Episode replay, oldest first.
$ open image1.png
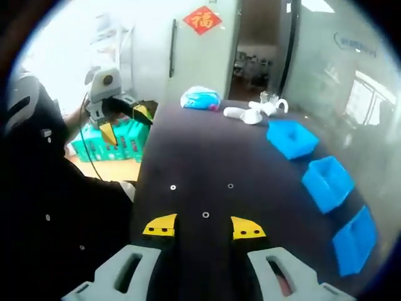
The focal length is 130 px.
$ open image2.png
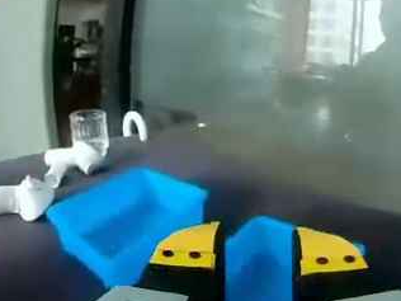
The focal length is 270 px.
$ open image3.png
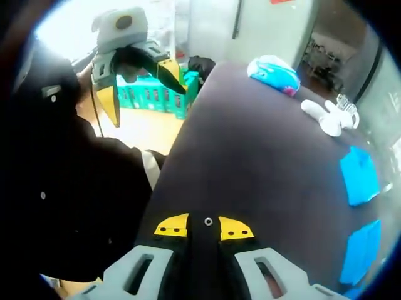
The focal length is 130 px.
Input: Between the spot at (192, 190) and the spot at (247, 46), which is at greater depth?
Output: The spot at (247, 46) is the farther one.
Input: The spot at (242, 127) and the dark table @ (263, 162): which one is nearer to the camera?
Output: I'd say the dark table @ (263, 162).
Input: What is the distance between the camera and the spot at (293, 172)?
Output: It's about 17.0 centimeters away.
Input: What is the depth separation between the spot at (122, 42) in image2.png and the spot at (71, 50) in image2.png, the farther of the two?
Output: Roughly 62.9 centimeters farther from the camera.
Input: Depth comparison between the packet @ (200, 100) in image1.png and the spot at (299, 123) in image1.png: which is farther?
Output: The more distant is the spot at (299, 123) in image1.png.
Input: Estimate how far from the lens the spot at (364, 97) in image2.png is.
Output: About 33.6 centimeters.
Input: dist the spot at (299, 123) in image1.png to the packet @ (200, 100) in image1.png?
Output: Estimated: 55.1 centimeters.
